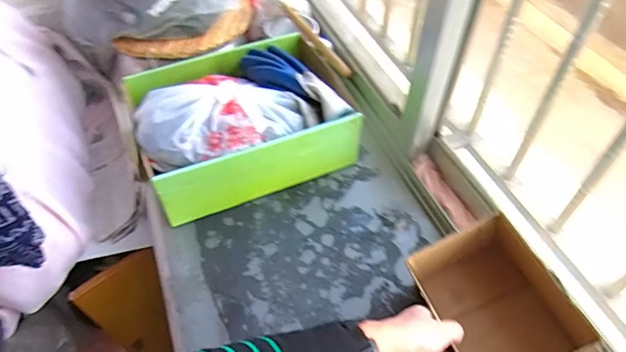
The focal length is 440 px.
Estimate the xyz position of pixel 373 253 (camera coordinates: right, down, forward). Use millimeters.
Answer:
(93, 120, 675)

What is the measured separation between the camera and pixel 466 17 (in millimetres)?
552

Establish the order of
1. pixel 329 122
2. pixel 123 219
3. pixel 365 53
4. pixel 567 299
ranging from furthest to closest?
pixel 365 53
pixel 123 219
pixel 329 122
pixel 567 299

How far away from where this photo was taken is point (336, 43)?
0.913 m

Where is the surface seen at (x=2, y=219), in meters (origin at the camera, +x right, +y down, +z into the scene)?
(-0.393, 0.056, 0.553)

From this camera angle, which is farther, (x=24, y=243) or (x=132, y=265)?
(x=132, y=265)

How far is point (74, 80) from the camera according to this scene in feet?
3.493

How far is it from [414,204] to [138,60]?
590 millimetres

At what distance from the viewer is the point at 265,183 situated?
0.731 m

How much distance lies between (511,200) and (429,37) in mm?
361

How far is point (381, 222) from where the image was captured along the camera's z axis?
711mm

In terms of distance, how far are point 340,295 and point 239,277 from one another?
0.152 meters

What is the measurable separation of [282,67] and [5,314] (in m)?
0.669

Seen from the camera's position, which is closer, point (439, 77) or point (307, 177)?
point (439, 77)

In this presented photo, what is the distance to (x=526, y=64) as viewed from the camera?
0.791 metres

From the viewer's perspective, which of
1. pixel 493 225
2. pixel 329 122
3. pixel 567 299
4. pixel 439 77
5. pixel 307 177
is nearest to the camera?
pixel 567 299

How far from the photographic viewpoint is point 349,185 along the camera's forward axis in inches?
29.96

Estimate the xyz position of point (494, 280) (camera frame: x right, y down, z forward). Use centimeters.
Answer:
(24.5, 14.1, 58.8)

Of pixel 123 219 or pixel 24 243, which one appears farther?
pixel 123 219

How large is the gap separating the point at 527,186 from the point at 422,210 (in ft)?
0.724

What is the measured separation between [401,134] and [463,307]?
29.3 cm

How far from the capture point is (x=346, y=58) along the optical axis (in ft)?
2.936

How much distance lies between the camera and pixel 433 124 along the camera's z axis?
0.695m
